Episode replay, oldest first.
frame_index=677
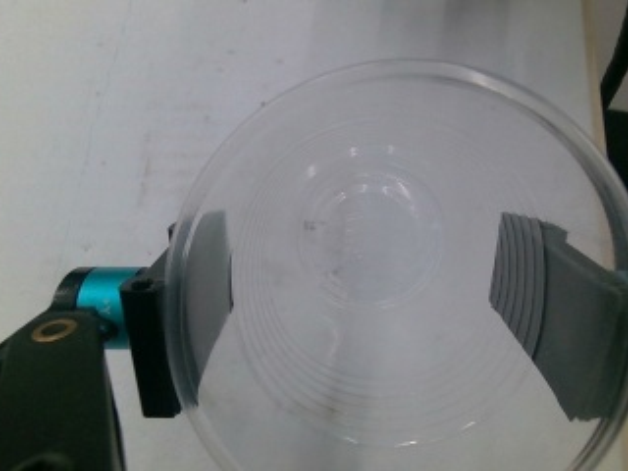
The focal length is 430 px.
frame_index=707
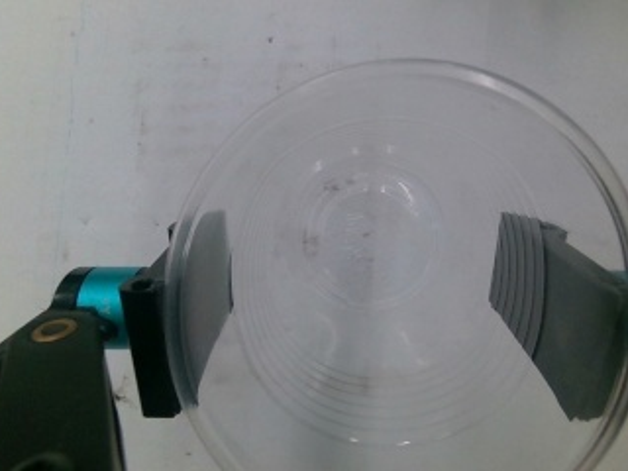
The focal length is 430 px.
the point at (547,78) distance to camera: 0.212 meters
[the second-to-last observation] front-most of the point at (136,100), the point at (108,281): the point at (108,281)
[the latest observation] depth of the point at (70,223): 0.218 meters
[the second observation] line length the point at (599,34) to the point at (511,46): 0.046 meters
